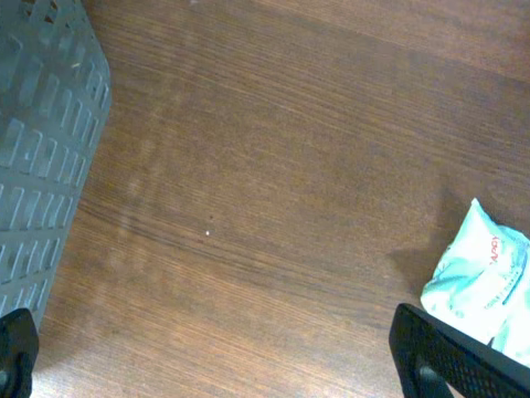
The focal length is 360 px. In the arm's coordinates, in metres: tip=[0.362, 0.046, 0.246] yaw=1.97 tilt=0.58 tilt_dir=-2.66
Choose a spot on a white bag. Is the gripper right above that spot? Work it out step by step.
White bag: pixel (488, 266)
Spot straight below the gripper: (230, 267)
Gap right in the picture ≈ 0.219 m
Gap up in the picture ≈ 0.005 m
Picture right, in the arm's axes = (cos(yaw), sin(yaw)) = (cos(1.97), sin(1.97)) = (-0.389, 0.921)
Picture up, in the arm's axes = (-sin(yaw), cos(yaw)) = (-0.921, -0.389)
Move = gap right * picture right + gap up * picture up = 0.219 * (-0.389, 0.921) + 0.005 * (-0.921, -0.389) = (-0.090, 0.200) m
New position = tip + move = (0.362, 0.046) + (-0.090, 0.200) = (0.272, 0.246) m
Distance to move = sqrt((-0.090)^2 + 0.200^2) = 0.219 m
Lined up (within 0.02 m)? 0.219 >= 0.02, so no
